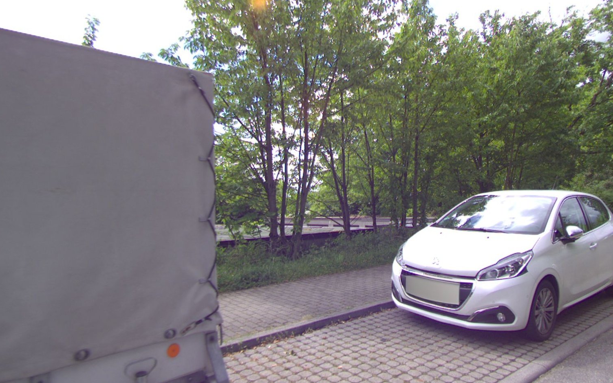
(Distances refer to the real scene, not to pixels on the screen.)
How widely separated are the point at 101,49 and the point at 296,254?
362 inches

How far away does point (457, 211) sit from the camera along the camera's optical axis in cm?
548

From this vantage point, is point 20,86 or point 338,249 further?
point 338,249

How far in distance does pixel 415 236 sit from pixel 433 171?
9297 millimetres

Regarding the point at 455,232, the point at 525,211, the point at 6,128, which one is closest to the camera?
the point at 6,128

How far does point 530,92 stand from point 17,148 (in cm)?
1350

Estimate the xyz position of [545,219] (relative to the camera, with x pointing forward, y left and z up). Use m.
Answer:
(4.33, -2.62, -0.29)

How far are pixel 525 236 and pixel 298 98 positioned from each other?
5.76 m

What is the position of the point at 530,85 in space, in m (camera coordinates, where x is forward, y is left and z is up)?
(12.07, -6.84, 3.11)

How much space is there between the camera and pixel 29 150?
158cm

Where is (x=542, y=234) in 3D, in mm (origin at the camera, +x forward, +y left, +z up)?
(4123, -2460, -428)

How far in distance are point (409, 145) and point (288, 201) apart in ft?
11.7

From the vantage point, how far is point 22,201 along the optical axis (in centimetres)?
155

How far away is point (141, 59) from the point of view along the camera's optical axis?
6.21 feet

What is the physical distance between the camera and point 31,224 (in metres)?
1.57

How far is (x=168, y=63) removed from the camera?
2.00 m

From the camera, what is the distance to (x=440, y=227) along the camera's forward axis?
4926 millimetres

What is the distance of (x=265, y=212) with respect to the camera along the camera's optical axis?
8.38 metres

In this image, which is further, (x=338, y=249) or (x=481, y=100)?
(x=481, y=100)

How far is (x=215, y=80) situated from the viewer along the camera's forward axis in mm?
2143

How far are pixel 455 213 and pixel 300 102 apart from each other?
14.4 feet

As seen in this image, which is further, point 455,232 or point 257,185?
point 257,185

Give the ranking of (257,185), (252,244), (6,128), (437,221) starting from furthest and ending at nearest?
1. (252,244)
2. (257,185)
3. (437,221)
4. (6,128)
